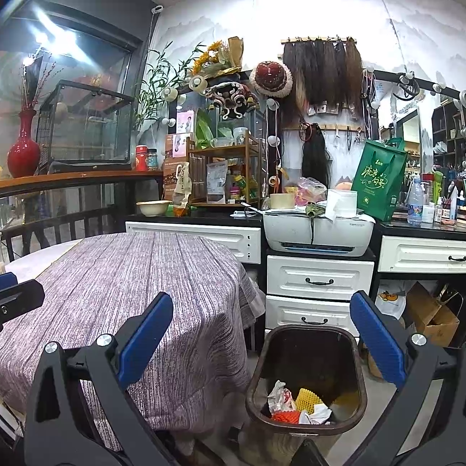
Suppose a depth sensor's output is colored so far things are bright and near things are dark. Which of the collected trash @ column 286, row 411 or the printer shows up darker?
The collected trash.
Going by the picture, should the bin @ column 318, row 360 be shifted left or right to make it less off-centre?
Left.
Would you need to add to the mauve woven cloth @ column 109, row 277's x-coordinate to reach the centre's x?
Yes.
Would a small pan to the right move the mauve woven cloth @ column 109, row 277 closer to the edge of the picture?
Yes.
